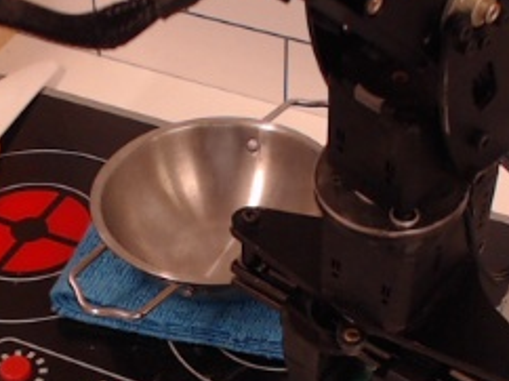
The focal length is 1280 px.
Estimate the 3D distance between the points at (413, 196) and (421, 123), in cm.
2.4
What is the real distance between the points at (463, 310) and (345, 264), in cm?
3.8
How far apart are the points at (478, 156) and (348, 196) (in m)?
0.035
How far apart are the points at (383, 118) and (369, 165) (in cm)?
1.8
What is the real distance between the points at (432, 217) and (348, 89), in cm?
4.0
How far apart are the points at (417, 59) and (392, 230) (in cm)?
5.8
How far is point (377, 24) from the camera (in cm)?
24.8
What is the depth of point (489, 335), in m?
0.353
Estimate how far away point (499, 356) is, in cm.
34.8
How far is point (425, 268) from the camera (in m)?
0.342
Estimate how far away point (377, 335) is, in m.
0.377
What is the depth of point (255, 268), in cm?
39.4
